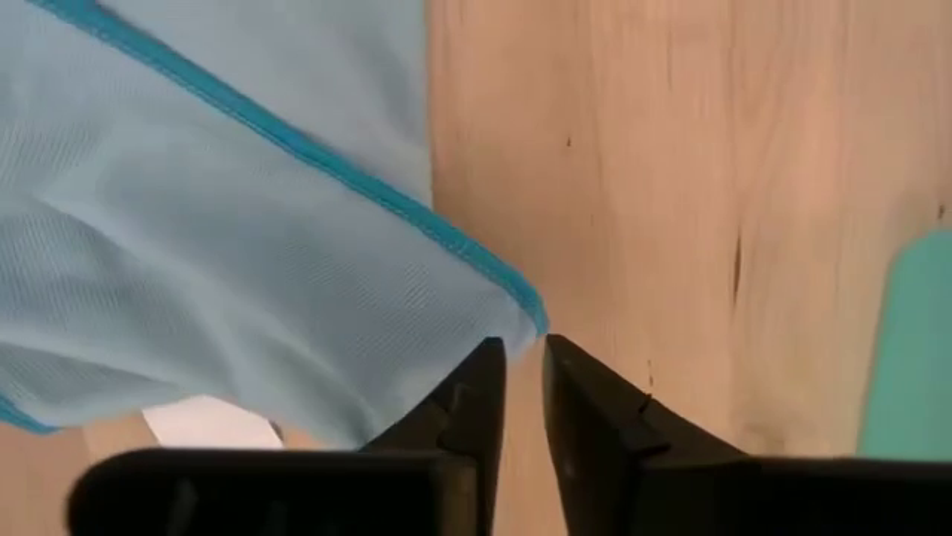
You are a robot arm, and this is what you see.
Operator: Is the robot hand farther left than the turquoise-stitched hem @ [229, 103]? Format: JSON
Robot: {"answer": false}
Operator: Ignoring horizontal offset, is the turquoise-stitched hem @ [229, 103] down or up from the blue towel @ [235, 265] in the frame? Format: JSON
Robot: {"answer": "up"}
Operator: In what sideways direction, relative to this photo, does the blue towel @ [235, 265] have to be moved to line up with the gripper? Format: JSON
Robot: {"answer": "right"}
